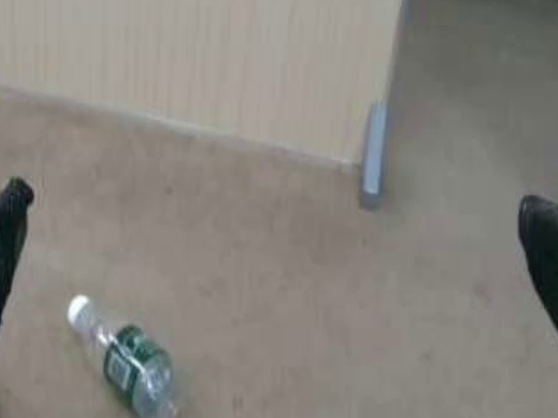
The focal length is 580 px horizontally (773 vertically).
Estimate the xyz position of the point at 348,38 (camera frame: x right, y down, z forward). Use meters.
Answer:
(0.133, -0.246, 1.149)

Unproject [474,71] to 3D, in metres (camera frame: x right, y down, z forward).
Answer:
(0.622, -0.329, 1.932)

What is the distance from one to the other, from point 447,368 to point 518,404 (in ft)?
0.302

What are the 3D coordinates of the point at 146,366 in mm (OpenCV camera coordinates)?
(-143, 127, 617)

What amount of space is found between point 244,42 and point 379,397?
2.040 ft

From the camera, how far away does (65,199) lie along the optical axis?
94.0 centimetres

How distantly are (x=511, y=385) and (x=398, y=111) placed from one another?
0.816 meters

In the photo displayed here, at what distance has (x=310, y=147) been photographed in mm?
1220

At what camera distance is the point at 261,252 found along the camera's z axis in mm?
934

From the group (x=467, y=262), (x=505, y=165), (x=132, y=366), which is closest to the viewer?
(x=132, y=366)

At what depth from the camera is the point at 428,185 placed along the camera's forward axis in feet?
4.044

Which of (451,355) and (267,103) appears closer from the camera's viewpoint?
(451,355)

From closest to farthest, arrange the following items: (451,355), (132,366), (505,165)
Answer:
(132,366)
(451,355)
(505,165)

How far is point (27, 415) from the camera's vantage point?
0.615 metres

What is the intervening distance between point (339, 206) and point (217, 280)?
32.4 centimetres

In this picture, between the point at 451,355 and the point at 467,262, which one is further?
the point at 467,262

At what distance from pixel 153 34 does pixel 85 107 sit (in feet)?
0.627

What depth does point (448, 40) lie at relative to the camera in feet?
7.097

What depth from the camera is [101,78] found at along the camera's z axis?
118.4 centimetres

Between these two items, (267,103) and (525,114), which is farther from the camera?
(525,114)

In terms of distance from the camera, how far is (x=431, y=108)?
62.93 inches

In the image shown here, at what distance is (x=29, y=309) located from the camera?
736 mm

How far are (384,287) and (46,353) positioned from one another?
50.8cm
